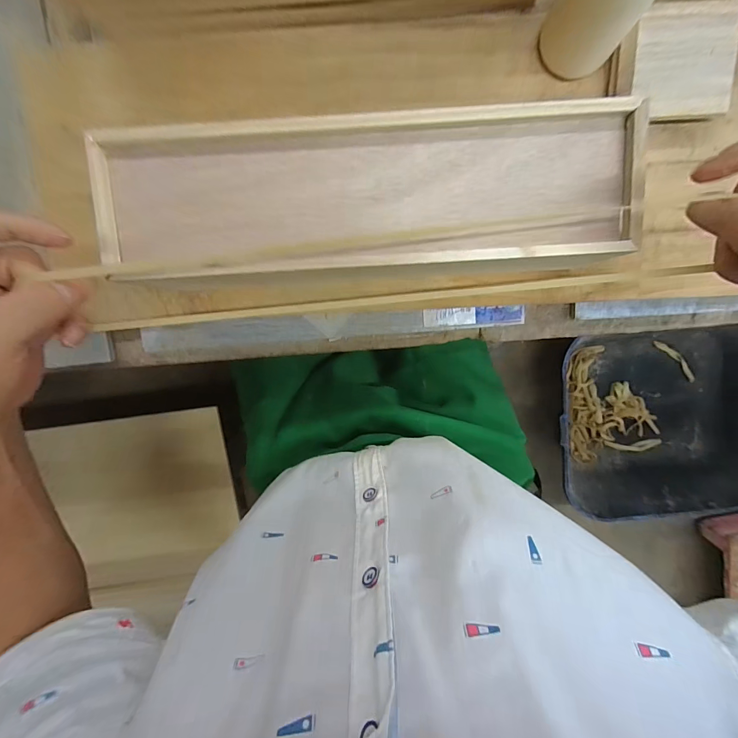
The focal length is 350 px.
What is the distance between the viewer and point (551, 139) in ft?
0.826

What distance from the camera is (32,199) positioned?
1.143ft

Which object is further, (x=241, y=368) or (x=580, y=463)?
(x=580, y=463)

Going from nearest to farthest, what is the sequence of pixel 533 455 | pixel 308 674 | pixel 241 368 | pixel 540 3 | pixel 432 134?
pixel 308 674, pixel 432 134, pixel 540 3, pixel 241 368, pixel 533 455

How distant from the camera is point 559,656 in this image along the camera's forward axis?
0.171 m

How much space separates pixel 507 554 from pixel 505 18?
44.1 cm

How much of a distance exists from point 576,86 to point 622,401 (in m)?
0.965

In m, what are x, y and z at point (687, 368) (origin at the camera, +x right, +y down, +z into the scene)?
(0.932, -0.002, 1.036)

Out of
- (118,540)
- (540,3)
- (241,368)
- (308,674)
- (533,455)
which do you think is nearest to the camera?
(308,674)

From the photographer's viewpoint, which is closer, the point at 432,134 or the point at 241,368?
the point at 432,134

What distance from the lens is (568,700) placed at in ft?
0.520

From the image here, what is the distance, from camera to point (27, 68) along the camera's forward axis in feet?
1.089

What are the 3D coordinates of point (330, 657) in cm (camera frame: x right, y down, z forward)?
(-1.9, 14.4, 17.6)

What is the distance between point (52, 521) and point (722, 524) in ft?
4.980

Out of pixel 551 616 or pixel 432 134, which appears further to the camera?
pixel 432 134

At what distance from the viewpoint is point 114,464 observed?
651 millimetres

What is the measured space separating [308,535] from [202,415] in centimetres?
47.2

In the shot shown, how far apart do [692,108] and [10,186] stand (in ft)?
2.061

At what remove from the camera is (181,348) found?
376mm

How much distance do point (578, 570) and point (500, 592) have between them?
0.054 metres

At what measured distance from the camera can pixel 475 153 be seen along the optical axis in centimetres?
25.3

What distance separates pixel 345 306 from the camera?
1.188 ft

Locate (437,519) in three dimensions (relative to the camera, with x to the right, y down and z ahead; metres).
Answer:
(0.045, 0.100, 0.237)
